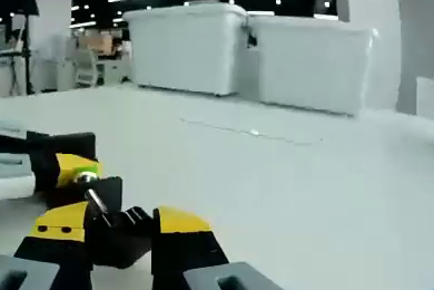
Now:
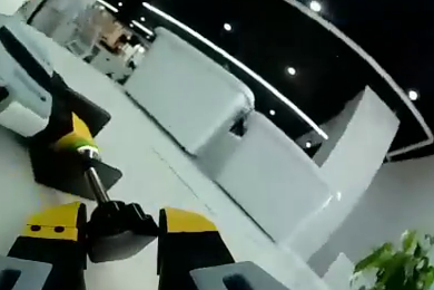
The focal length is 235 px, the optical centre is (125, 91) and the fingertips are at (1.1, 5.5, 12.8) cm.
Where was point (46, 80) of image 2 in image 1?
[19, 145]
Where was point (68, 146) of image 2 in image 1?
[68, 181]
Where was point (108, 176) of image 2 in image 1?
[108, 188]
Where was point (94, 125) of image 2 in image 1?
[84, 150]
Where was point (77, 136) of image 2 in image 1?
[69, 170]
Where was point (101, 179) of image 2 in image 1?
[100, 194]
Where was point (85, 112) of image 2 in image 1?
[68, 145]
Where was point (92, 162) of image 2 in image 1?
[90, 184]
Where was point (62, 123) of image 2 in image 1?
[48, 170]
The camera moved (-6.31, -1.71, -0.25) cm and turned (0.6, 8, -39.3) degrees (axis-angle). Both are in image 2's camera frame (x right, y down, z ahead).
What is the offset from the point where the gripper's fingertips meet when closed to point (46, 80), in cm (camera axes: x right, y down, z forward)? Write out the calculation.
Match in image 1: (19, 145)
Lens distortion: too large to triangulate
Depth ≈ 16.0 cm
Right of the camera ≈ -5.6 cm
Down from the camera ≈ -0.8 cm
Offset = (right, down, depth) - fingertips = (-5.6, -0.8, 16.0) - (1.1, 5.5, 12.8) = (-6.7, -6.3, 3.2) cm
Between the fingers? no
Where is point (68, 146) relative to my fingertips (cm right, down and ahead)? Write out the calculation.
Match in image 1: (68, 181)
Lens distortion: too large to triangulate
Depth ≈ 14.9 cm
Right of the camera ≈ -3.8 cm
Down from the camera ≈ 3.6 cm
Offset = (right, down, depth) - fingertips = (-3.8, 3.6, 14.9) - (1.1, 5.5, 12.8) = (-4.9, -1.9, 2.1) cm
Between the fingers? no
